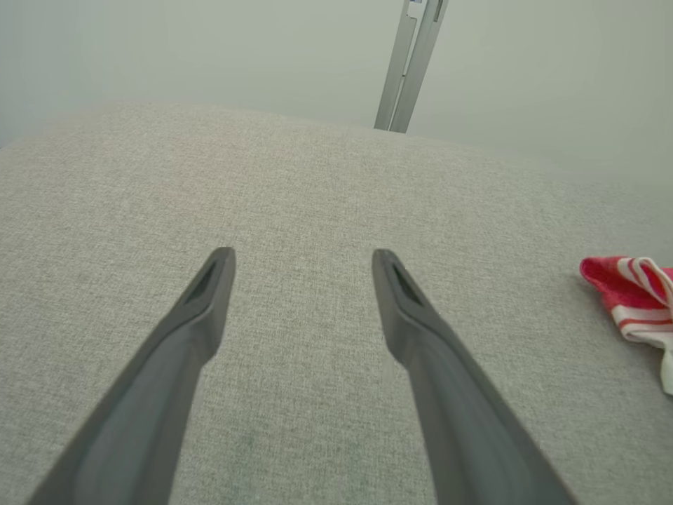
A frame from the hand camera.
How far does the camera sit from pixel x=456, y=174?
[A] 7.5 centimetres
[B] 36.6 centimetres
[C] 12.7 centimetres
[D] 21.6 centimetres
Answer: B
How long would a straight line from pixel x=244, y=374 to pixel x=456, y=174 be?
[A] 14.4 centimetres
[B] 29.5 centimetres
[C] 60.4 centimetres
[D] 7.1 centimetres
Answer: B
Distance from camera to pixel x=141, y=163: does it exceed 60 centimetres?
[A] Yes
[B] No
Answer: B
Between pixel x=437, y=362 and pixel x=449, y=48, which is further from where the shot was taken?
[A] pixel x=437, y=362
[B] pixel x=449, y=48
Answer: B
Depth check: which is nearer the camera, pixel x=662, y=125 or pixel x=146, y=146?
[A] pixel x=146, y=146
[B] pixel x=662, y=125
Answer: A
